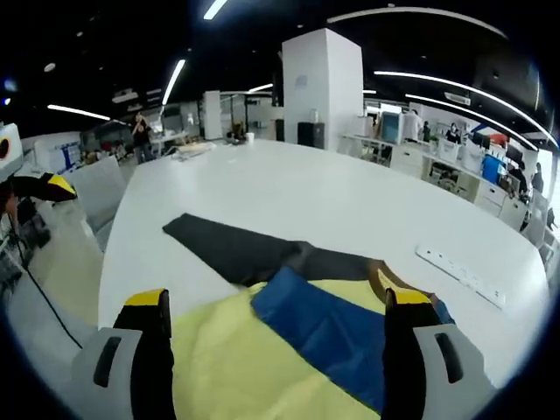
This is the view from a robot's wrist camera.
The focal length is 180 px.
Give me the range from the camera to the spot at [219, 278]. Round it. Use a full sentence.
From the lens, the spot at [219, 278] is about 0.28 m away.
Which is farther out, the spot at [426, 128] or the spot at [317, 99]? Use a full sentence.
For the spot at [426, 128] versus the spot at [317, 99], the deeper object is the spot at [426, 128].
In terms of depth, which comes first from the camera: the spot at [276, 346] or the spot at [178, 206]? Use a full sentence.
Of the spot at [276, 346] and the spot at [178, 206], the shallower in depth is the spot at [276, 346].
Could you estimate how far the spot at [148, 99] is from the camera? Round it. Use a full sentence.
Seen from the camera, the spot at [148, 99] lies at a depth of 4.58 m.
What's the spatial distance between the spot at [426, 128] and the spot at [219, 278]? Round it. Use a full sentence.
The distance separating the spot at [426, 128] and the spot at [219, 278] is roughly 6.58 m.
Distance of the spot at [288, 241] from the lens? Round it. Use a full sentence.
The spot at [288, 241] has a depth from the camera of 0.36 m.
